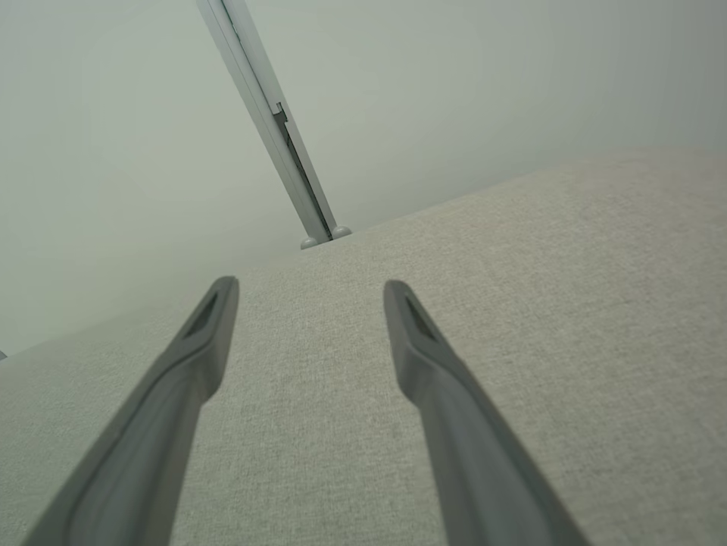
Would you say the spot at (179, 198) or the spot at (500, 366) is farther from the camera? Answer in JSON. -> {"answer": "spot at (179, 198)"}
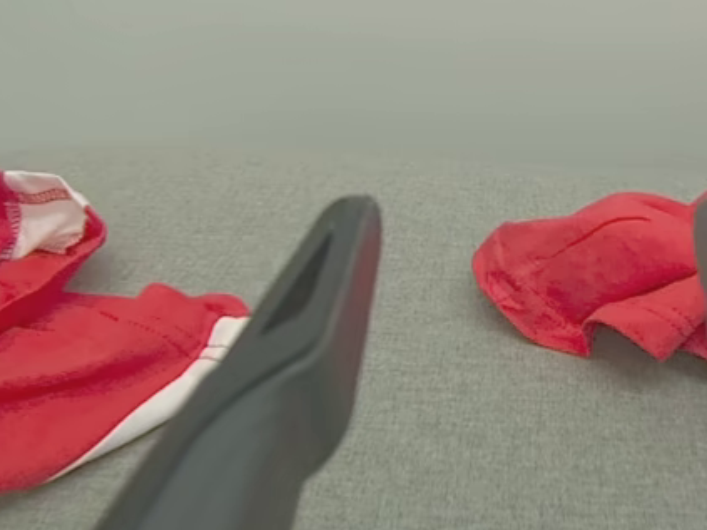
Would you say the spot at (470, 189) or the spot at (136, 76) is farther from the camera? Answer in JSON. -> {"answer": "spot at (136, 76)"}
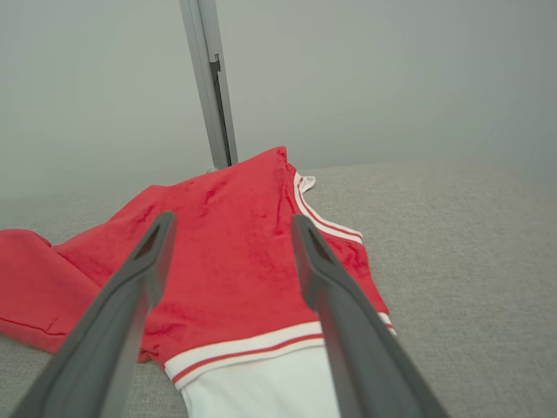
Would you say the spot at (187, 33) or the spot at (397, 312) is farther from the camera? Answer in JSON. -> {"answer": "spot at (187, 33)"}
